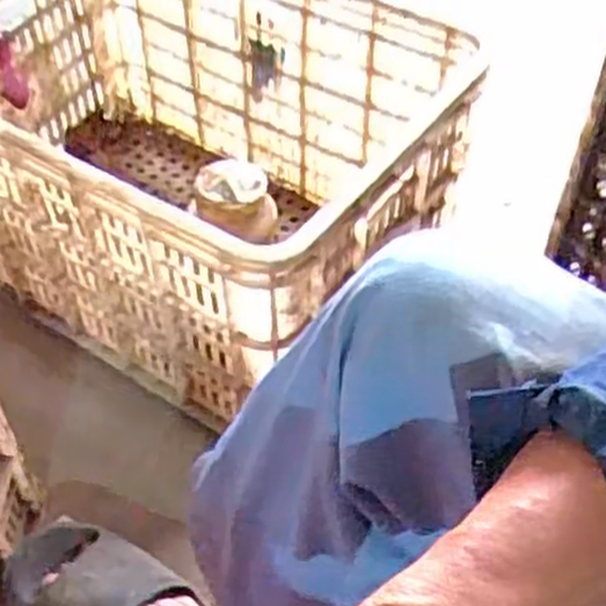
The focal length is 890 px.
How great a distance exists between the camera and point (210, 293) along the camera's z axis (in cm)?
76.8

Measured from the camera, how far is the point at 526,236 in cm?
118.3

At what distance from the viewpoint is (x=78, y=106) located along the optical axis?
1.128m

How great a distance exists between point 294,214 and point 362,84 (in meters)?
0.191

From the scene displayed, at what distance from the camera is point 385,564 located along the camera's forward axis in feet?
1.615

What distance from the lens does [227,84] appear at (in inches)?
42.80

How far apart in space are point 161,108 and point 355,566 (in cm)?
82.2

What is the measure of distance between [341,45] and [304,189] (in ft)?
0.694

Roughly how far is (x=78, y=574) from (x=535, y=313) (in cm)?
46.1

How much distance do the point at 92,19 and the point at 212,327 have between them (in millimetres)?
519

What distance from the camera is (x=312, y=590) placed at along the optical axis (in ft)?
1.712

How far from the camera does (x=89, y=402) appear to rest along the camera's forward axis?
0.926 meters

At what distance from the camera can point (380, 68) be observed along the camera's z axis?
0.941 metres

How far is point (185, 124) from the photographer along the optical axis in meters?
1.179

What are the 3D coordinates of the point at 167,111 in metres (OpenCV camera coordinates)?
(-0.177, -0.244, 1.182)

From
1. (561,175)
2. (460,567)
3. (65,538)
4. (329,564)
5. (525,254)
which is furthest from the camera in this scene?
(525,254)

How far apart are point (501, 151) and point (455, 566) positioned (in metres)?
0.772

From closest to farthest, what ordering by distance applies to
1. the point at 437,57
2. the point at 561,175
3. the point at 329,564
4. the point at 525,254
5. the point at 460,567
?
the point at 460,567 → the point at 329,564 → the point at 437,57 → the point at 561,175 → the point at 525,254

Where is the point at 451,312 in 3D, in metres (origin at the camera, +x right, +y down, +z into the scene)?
(0.065, 0.005, 0.407)

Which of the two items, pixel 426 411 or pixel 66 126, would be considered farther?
pixel 66 126

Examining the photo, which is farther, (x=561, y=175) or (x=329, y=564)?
(x=561, y=175)

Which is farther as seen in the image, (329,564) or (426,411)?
(329,564)

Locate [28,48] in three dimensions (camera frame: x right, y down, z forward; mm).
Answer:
(-316, -289, 1045)
